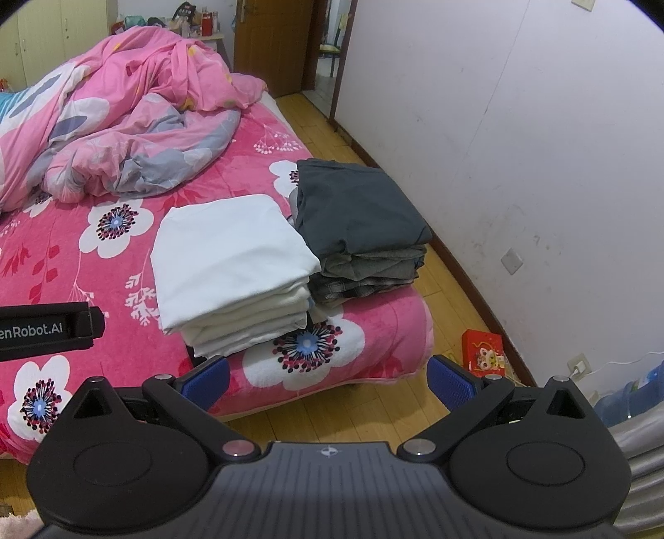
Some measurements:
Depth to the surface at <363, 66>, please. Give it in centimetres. Estimated at 153.8 centimetres.
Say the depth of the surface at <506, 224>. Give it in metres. 1.064 metres from the camera.
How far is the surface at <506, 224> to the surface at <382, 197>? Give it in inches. ~29.4 inches
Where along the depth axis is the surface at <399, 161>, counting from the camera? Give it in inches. About 62.0 inches from the camera.
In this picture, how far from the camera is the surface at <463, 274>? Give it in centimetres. Close to 136.1 centimetres.
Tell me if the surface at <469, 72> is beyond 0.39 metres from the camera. Yes.
